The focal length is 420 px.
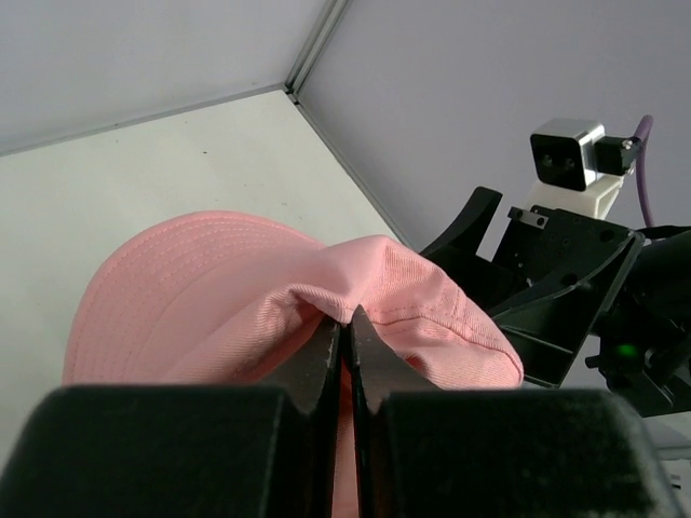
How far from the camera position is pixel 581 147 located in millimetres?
268

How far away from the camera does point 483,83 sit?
27.55 inches

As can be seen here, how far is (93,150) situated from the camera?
627 millimetres

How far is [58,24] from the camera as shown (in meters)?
0.475

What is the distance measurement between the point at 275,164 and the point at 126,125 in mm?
252

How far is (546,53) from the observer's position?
626 millimetres

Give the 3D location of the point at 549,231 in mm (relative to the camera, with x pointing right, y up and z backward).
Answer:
(136, 21, -285)

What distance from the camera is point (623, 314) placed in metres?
0.323

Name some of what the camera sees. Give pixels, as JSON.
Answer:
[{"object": "pink hat", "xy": [216, 292]}]

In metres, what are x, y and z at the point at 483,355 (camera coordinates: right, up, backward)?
(0.052, -0.036, -0.162)

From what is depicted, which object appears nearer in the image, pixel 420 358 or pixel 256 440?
pixel 256 440

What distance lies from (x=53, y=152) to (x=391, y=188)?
1.988ft

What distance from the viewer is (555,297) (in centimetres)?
24.0

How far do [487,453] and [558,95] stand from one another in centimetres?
73.7

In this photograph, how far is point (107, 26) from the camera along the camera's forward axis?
51.8cm

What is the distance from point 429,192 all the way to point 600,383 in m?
0.499

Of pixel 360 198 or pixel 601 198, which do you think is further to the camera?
pixel 360 198

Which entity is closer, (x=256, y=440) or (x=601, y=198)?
(x=256, y=440)
